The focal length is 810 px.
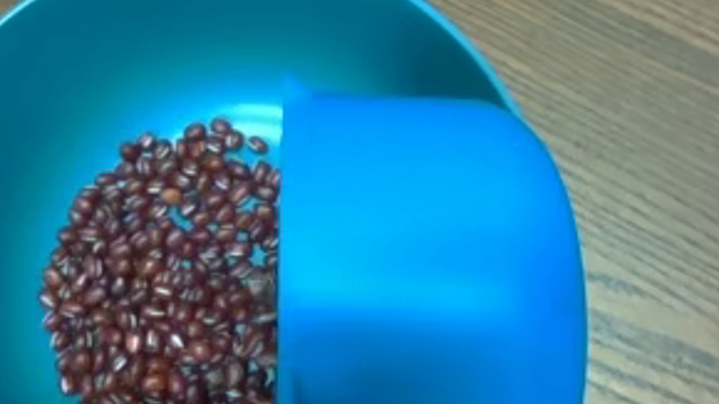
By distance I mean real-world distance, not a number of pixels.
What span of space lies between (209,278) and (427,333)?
0.141m

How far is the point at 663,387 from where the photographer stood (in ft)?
0.927

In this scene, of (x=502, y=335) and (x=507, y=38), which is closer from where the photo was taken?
(x=502, y=335)

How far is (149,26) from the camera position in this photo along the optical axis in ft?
0.748

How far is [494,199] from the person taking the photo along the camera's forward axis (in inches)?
4.65

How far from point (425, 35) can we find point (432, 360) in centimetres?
11.7

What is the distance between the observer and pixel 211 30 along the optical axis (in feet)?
0.766

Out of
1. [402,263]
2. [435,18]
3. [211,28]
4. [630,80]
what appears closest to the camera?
[402,263]

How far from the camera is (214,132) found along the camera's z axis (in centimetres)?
25.7

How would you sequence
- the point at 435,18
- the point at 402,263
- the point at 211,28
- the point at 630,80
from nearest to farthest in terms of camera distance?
the point at 402,263, the point at 435,18, the point at 211,28, the point at 630,80

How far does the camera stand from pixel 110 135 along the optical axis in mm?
253

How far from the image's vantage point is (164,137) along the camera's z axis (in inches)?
10.20

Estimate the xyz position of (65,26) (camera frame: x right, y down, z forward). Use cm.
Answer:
(-8.1, -4.8, 21.7)

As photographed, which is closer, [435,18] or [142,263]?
[435,18]

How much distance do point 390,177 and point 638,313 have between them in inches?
7.90

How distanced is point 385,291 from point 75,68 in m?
0.155

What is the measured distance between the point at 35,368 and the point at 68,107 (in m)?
0.079

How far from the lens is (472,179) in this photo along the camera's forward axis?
4.70 inches

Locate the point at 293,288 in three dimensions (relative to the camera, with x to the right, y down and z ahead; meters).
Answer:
(-0.009, 0.012, 0.110)

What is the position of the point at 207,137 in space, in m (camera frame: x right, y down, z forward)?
(-0.049, -0.020, 0.256)

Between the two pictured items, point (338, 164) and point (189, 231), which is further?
point (189, 231)

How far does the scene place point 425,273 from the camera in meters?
0.112
